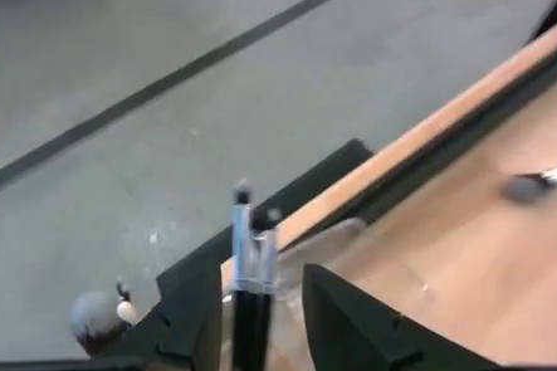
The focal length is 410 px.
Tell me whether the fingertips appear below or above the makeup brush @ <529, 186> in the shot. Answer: below
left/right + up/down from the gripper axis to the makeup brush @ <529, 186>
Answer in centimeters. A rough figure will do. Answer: right: 20 and down: 3
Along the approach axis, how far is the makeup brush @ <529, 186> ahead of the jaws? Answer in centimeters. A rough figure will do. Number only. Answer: 18
